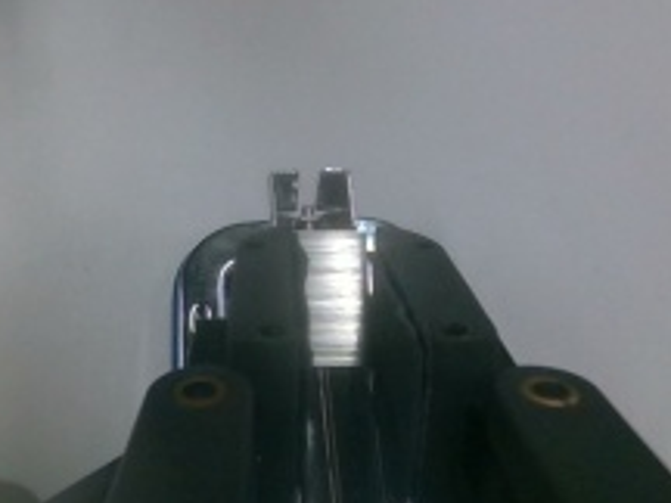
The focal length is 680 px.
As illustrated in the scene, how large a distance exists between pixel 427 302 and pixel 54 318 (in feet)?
0.328

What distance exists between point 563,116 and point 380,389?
0.126m

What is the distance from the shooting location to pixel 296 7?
20.0 cm

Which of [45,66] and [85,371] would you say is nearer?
[85,371]

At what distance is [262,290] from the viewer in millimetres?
85

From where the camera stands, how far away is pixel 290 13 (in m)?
0.199

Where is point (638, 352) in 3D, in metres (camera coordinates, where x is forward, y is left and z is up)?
(0.156, -0.066, -0.022)

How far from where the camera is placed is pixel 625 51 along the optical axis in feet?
0.657

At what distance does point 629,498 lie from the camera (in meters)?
0.057

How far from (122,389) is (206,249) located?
3.8 centimetres

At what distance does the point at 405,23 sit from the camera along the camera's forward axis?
7.88 inches

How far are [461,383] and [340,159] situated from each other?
10.7 centimetres

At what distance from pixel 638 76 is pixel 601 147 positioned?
30 mm

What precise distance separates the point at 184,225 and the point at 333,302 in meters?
0.079

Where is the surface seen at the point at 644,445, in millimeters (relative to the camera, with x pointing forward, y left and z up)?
(64, -28, -17)

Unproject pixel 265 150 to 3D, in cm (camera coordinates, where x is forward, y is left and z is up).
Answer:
(17.5, 1.9, 2.6)

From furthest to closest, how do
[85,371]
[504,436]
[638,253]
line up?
1. [638,253]
2. [85,371]
3. [504,436]

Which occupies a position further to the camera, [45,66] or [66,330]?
[45,66]

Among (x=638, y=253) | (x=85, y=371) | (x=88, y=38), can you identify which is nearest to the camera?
(x=85, y=371)

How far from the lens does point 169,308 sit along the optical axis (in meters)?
0.152

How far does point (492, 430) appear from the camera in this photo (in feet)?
0.229

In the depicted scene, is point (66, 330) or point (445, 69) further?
point (445, 69)

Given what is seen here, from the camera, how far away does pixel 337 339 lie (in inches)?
3.64
